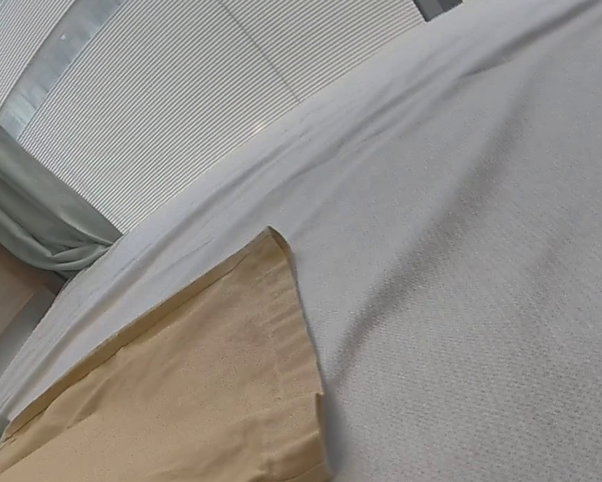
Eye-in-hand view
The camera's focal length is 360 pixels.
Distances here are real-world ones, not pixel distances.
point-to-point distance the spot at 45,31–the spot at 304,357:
141 centimeters
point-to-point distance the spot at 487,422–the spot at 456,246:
10 centimeters
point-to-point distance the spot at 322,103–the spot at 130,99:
70 centimeters
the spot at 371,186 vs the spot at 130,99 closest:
the spot at 371,186
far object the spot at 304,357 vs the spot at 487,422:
the spot at 304,357
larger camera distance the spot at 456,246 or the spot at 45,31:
the spot at 45,31
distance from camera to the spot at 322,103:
79 centimeters
